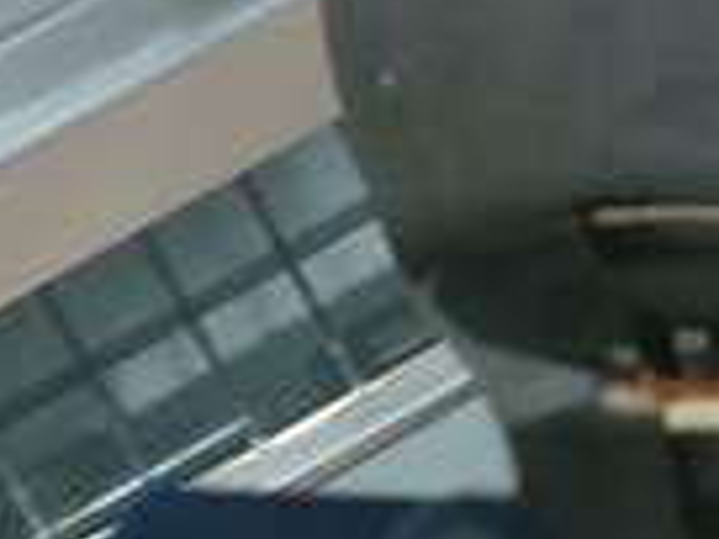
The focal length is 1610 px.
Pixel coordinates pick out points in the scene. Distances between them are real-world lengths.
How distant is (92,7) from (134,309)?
0.401 feet

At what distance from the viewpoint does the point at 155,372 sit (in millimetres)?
266

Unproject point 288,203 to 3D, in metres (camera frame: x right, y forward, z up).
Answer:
(-0.011, 0.266, 0.011)

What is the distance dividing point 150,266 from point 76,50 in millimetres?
120

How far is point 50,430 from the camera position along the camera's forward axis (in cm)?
26.6

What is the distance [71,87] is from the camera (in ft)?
0.493

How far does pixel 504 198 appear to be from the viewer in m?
0.101

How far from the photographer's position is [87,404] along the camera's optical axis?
0.266 metres

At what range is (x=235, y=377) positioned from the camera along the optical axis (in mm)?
264

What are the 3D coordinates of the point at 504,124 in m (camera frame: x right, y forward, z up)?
(0.009, 0.101, 0.009)

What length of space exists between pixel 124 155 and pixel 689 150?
7.3cm

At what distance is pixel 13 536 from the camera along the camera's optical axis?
0.264 m

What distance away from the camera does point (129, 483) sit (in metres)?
0.262

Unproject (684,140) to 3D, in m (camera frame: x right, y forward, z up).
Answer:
(0.020, 0.099, 0.008)

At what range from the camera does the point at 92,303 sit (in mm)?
268

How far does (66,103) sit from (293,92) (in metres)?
0.022
